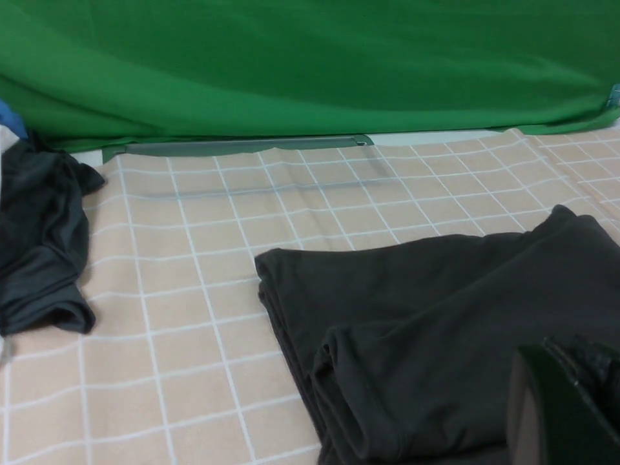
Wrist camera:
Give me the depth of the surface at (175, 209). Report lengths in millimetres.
About 542mm.
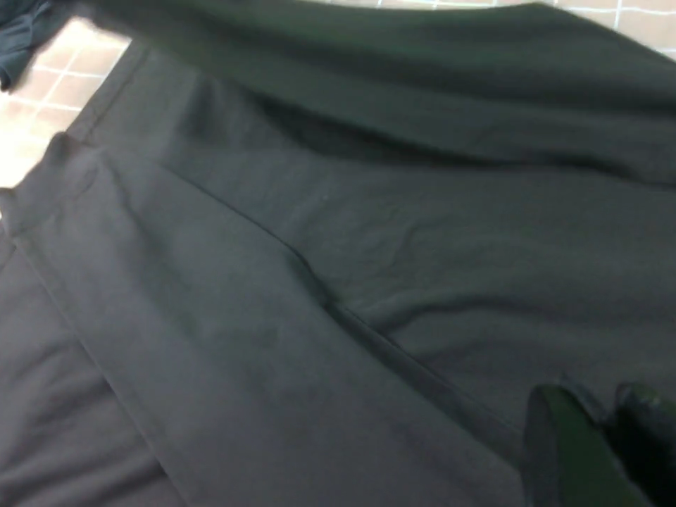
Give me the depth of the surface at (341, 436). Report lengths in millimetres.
About 365mm.
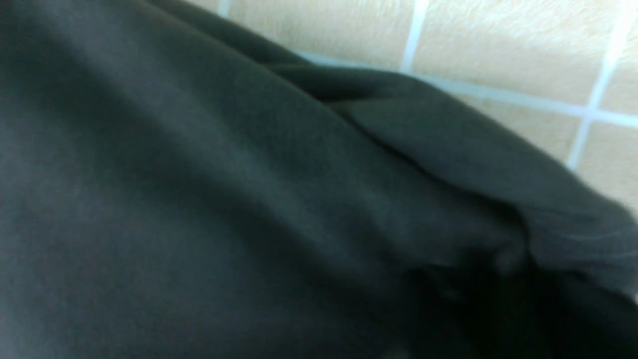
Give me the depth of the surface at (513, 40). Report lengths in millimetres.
About 108mm.
